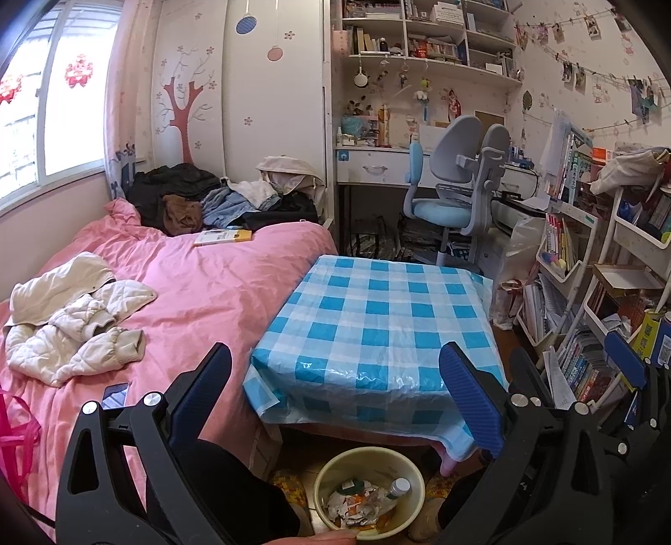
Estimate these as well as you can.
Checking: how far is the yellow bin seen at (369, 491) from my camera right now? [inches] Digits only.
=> 19.5
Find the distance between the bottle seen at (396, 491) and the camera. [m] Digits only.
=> 0.385
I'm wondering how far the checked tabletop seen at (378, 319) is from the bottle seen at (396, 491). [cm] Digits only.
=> 40.3
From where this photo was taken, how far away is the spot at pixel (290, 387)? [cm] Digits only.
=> 46.9
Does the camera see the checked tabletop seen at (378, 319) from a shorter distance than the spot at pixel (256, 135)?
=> Yes.
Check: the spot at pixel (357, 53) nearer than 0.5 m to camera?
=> No.
